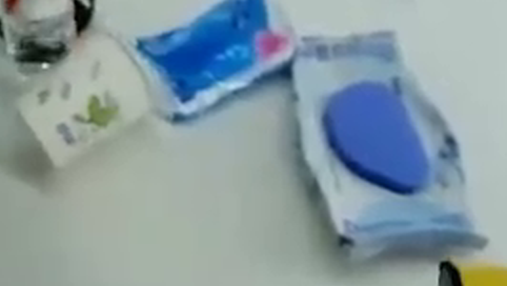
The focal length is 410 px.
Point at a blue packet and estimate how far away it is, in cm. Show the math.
Pixel: (208, 60)
Edges: (198, 15), (237, 91)
Size in the image = sqrt((237 - 198)^2 + (91 - 15)^2) = 85 px
Physical size: about 7.1 cm
Depth = focal length * physical size / size in the image = 410 * 7.1 / 85 = 34.2 cm
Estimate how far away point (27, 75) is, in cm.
31.6
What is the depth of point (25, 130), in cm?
28.7
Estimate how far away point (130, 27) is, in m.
0.40
